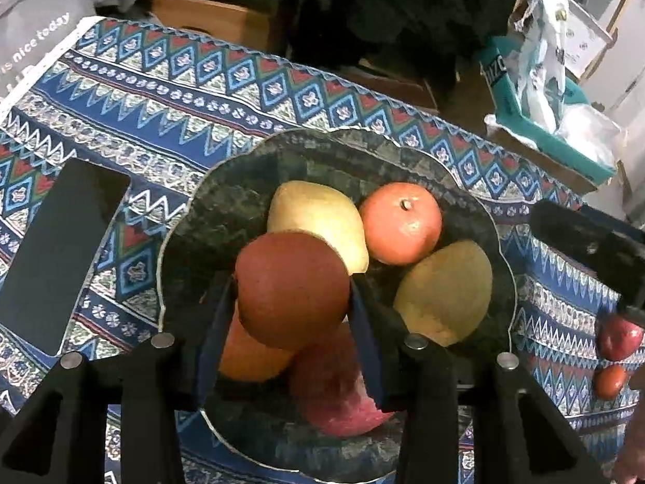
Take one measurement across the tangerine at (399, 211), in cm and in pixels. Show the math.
True span ≈ 5.9 cm
Edge pixels: (394, 182), (410, 264)
Apparent span = sqrt((410 - 394)^2 + (264 - 182)^2) = 84 px
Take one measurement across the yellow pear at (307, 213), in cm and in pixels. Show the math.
True span ≈ 6.8 cm
Edge pixels: (273, 196), (365, 243)
Apparent span = sqrt((365 - 273)^2 + (243 - 196)^2) = 103 px
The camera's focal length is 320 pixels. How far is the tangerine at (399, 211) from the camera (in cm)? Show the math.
Depth = focal length * true span / apparent span = 320 * 5.9 / 84 = 22.5 cm
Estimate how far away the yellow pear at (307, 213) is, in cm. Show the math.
Depth = focal length * true span / apparent span = 320 * 6.8 / 103 = 21.1 cm
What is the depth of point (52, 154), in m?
0.24
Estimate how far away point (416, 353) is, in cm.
6.8
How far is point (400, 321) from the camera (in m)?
0.08
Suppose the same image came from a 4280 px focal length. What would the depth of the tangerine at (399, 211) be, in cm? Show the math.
Depth = focal length * true span / apparent span = 4280 * 5.9 / 84 = 300.6 cm
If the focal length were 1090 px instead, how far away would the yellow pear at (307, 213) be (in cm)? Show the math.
Depth = focal length * true span / apparent span = 1090 * 6.8 / 103 = 72.0 cm
